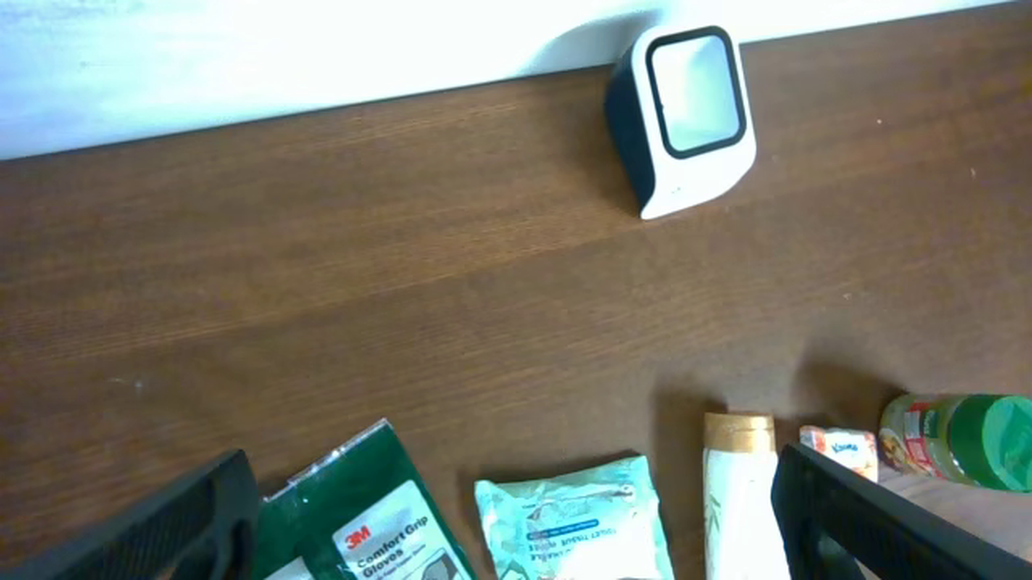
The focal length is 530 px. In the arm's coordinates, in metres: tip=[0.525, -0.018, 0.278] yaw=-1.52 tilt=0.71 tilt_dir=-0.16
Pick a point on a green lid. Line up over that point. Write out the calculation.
Green lid: at (990, 424)
Going straight down, the gripper lands at: (443, 430)
Gap right in the picture ≈ 0.368 m
Gap up in the picture ≈ 0.008 m
Picture right, in the arm's axes = (cos(yaw), sin(yaw)) = (cos(-1.52), sin(-1.52)) = (0.051, -0.999)
Picture up, in the arm's axes = (-sin(yaw), cos(yaw)) = (0.999, 0.051)
Move = gap right × picture right + gap up × picture up = 0.368 × (0.051, -0.999) + 0.008 × (0.999, 0.051) = (0.027, -0.367) m
Target = tip + move = (0.525, -0.018) + (0.027, -0.367) = (0.552, -0.385) m
Length of the move = √(0.027² + (-0.367)²) = 0.368 m
Lined up to begin with (within 0.02 m)? 0.368 ≥ 0.02, so no
